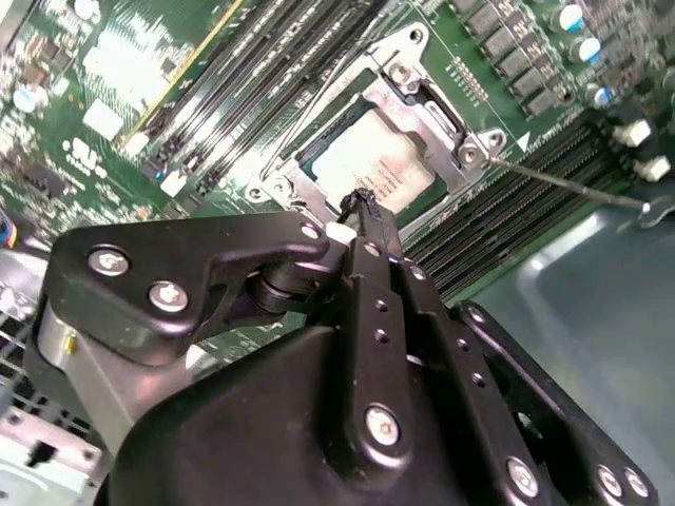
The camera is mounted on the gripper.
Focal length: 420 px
From this vantage point, how far off is the cpu at x=372, y=161? In centimetres, please. Leave out the unit.
17.9
Verify: the spot at pixel x=232, y=148 has smaller depth from the camera than the spot at pixel x=336, y=369.
no
The metal-framed socket at x=422, y=100 is how far from the camera? In centimetres, please. Leave out the unit.
17.4
What's the depth to the spot at pixel x=238, y=38? In centimetres, please. Leave out the unit.
15.8
How far off is the cpu at x=372, y=161 from the metal-framed socket at x=422, y=100? In centimetres, please. Leave out the unit.
3.2
Given 6.7 cm, is the spot at pixel x=306, y=61 nearer the camera than that?
no
